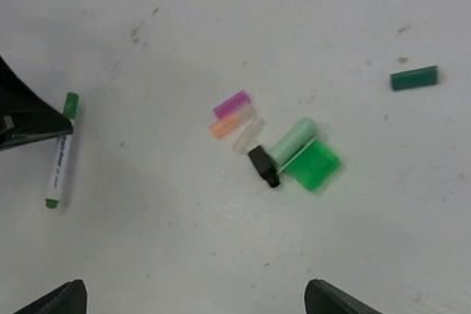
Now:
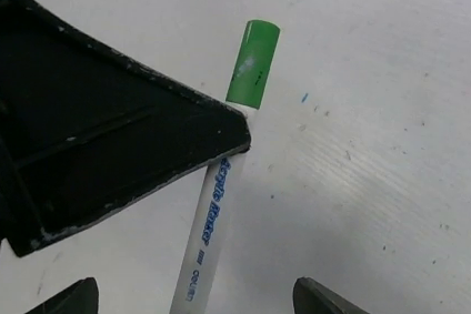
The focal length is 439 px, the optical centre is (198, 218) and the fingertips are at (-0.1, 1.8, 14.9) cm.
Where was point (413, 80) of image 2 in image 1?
[177, 124]
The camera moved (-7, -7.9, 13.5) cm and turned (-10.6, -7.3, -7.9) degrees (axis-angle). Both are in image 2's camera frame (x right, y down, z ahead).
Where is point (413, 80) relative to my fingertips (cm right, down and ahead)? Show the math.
Match in image 1: (177, 124)
Lens distortion: small
Corrected for the turn = (177, 124) rotated by (10.6, 7.3, 7.9) degrees = (253, 36)
Parallax in x = 253 - 413 = -160 px
Pixels from centre = 253 - 198 = 55 px
Depth = (focal length * move right - pixels from centre * move ahead) / parallax = (439 * (-7) - 55 * 13.5) / (-160) = (-3073 - 742.5) / (-160) = -3815.5 / (-160) = 23.8 cm
Right of the camera ≈ 11.8 cm
Down from the camera ≈ -7.6 cm
From the fingertips = (right, down, depth) - fingertips = (11.8, -7.6, 23.8) - (-0.1, 1.8, 14.9) = (11.9, -9.4, 8.9) cm
Is that point where the fingertips would close? no
